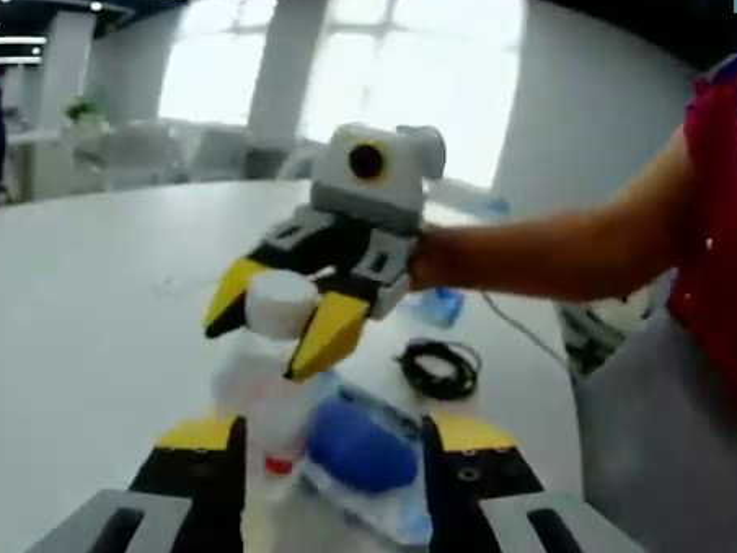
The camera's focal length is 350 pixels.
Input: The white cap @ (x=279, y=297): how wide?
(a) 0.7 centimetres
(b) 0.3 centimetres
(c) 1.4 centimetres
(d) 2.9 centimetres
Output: (d) 2.9 centimetres
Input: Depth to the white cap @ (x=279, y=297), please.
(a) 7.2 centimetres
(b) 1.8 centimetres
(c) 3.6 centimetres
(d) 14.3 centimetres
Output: (d) 14.3 centimetres
